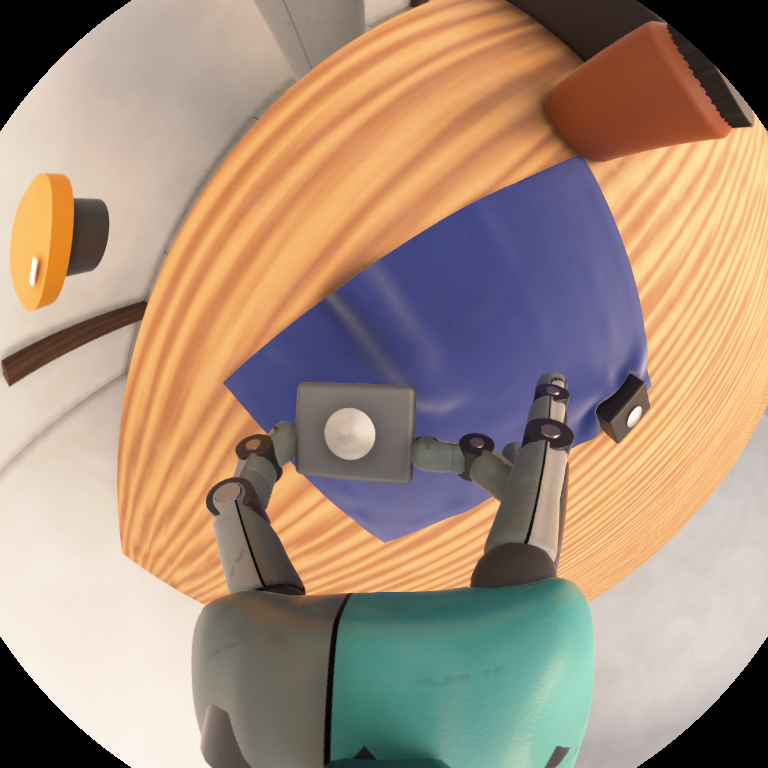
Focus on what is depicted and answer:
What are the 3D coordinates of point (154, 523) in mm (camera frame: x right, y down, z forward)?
(-328, 200, 263)

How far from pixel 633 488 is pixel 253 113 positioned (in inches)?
53.59

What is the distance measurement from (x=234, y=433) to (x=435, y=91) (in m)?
0.280

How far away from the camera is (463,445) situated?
0.096 metres

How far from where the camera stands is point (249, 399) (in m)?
0.180

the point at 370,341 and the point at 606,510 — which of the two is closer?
the point at 370,341

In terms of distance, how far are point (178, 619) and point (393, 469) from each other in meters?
1.039

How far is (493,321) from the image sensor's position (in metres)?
0.161

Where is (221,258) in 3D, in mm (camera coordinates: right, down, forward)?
(-102, -79, 140)

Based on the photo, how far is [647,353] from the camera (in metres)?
0.168

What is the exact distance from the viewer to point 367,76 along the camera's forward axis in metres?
0.093

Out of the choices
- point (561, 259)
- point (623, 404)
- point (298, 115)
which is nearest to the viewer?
point (298, 115)

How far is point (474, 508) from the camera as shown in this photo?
235 millimetres

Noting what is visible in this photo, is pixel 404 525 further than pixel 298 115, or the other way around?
pixel 404 525

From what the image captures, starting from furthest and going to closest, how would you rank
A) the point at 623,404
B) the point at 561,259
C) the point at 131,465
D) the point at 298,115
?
the point at 131,465 → the point at 623,404 → the point at 561,259 → the point at 298,115

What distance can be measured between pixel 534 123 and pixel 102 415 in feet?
4.776

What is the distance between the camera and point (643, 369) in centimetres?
17.4

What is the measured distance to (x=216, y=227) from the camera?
0.132m

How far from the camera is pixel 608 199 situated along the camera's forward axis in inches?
4.76

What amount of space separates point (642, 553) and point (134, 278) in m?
1.827

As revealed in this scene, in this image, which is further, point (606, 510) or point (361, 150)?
point (606, 510)

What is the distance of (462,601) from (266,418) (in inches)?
7.26

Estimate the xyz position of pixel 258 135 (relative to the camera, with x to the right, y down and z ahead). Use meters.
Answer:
(-0.076, -0.151, 0.108)
